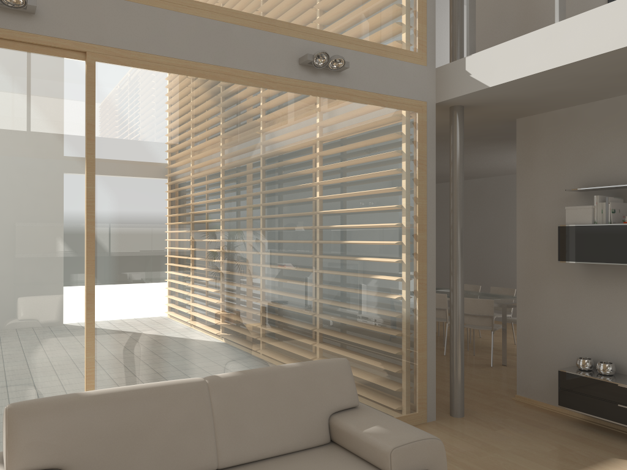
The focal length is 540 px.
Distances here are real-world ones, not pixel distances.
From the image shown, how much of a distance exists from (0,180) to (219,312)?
4.93ft

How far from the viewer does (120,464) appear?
240 centimetres

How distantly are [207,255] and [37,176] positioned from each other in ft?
3.62

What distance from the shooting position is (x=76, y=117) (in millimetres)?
3189

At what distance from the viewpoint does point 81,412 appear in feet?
7.89

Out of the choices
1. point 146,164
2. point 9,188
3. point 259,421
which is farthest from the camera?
point 146,164

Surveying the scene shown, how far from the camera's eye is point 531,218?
5.09 metres

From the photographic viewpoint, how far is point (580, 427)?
175 inches

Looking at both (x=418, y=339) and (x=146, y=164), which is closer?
(x=146, y=164)

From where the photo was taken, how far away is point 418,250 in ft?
14.8

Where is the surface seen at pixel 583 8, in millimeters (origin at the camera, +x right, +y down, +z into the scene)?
(2315, -1937, 4649)

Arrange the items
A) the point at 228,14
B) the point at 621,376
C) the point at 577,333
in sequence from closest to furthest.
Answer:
the point at 228,14, the point at 621,376, the point at 577,333

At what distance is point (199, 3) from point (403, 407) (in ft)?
11.1

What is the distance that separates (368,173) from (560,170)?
186 centimetres

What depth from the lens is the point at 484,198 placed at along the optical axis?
1040 centimetres

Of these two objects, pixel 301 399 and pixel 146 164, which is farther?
pixel 146 164

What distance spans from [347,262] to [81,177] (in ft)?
6.44

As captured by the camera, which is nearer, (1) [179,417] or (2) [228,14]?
(1) [179,417]

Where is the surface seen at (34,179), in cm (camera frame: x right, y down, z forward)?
(-158, -32, 307)

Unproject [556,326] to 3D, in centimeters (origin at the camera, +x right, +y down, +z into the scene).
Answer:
(218, 82, 487)

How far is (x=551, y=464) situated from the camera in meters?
3.72

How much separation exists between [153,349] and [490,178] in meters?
8.34

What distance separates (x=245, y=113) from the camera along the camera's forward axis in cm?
372
